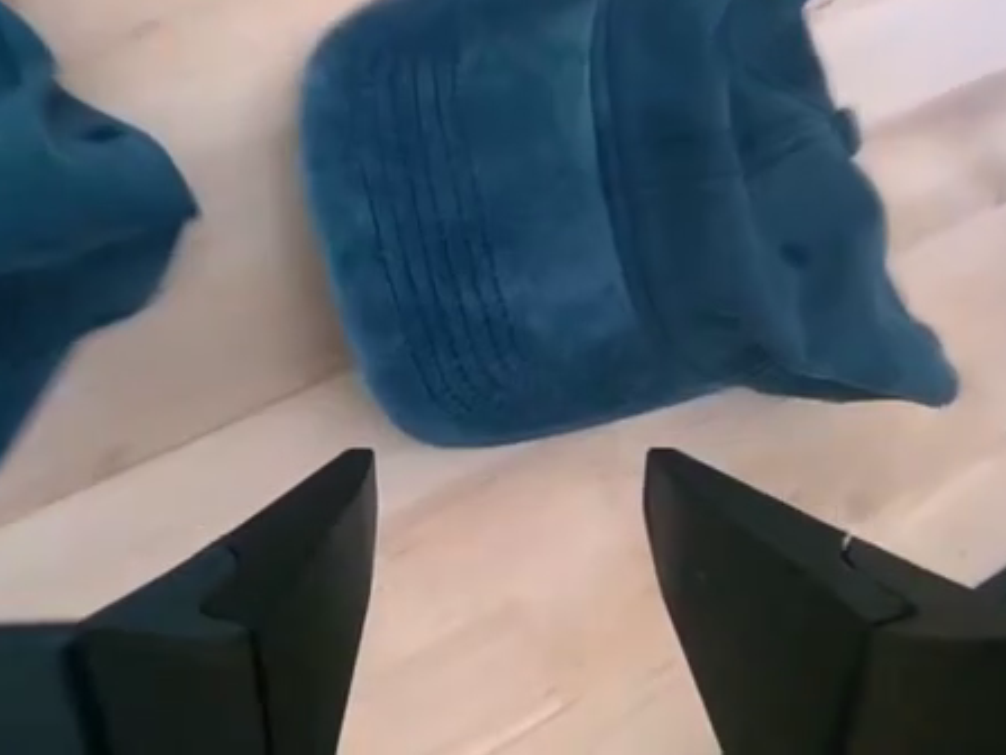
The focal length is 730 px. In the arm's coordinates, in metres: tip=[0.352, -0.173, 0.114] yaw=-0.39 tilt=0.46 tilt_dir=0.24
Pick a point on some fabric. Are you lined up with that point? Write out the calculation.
Fabric: pixel (600, 216)
Going straight down, the gripper lands at: (335, 391)
Gap right in the image: about 0.057 m
Gap up in the image: about 0.048 m
Image right, in the arm's axes = (cos(yaw), sin(yaw)) = (cos(-0.39), sin(-0.39)) = (0.925, -0.380)
Image up, in the arm's axes = (-sin(yaw), cos(yaw)) = (0.380, 0.925)
Move = gap right * image right + gap up * image up = 0.057 * (0.925, -0.380) + 0.048 * (0.380, 0.925) = (0.071, 0.023) m
Target = tip + move = (0.352, -0.173) + (0.071, 0.023) = (0.423, -0.150) m
Length of the move = sqrt(0.071^2 + 0.023^2) = 0.075 m
Lined up (within 0.02 m)? 0.075 >= 0.02, so no
